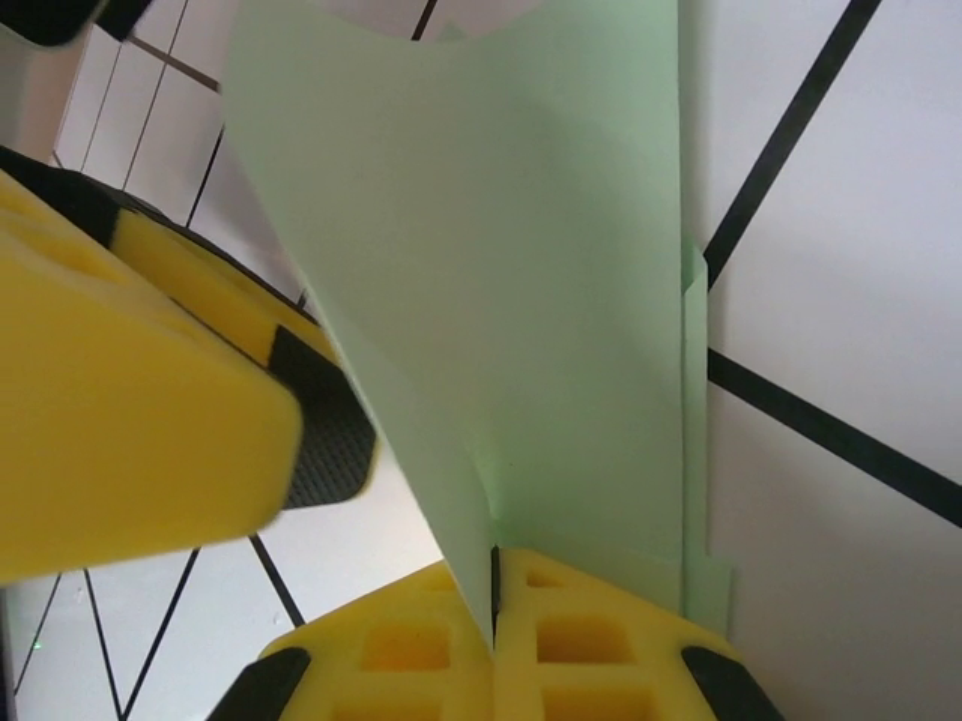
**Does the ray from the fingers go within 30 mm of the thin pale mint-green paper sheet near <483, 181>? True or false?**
False.

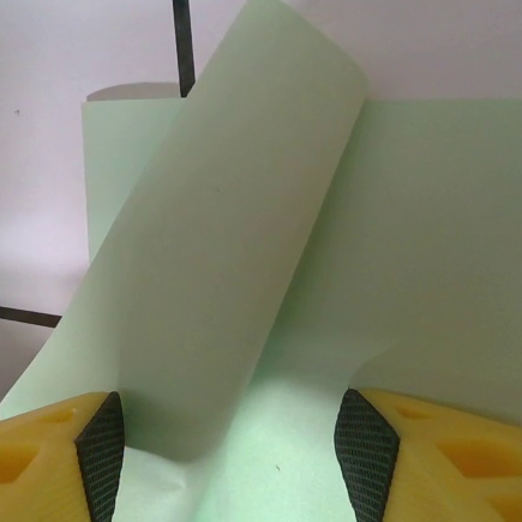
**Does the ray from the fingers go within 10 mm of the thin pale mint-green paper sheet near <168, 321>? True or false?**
False.

